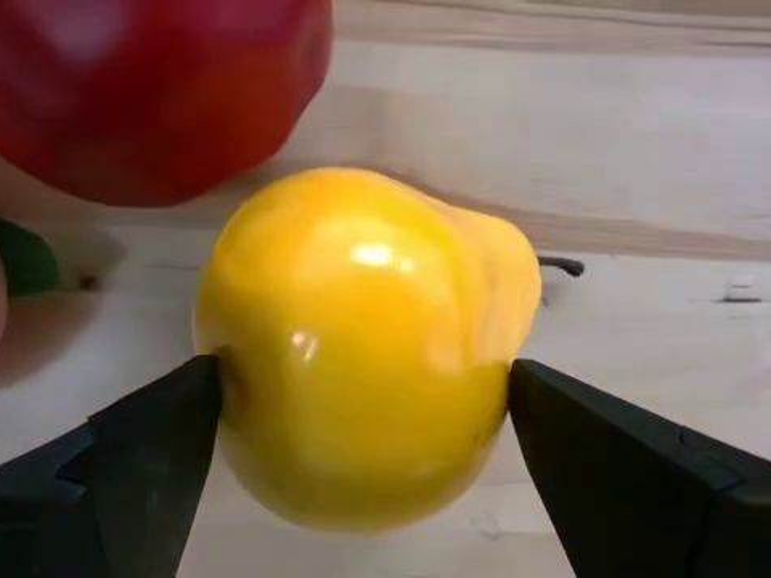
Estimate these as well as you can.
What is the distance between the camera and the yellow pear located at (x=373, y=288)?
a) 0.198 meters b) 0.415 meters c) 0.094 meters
c) 0.094 meters
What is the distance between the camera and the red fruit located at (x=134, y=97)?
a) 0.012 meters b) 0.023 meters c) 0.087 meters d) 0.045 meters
c) 0.087 meters
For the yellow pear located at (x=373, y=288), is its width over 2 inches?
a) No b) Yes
b) Yes
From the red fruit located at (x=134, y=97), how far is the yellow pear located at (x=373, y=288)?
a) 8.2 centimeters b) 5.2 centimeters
b) 5.2 centimeters
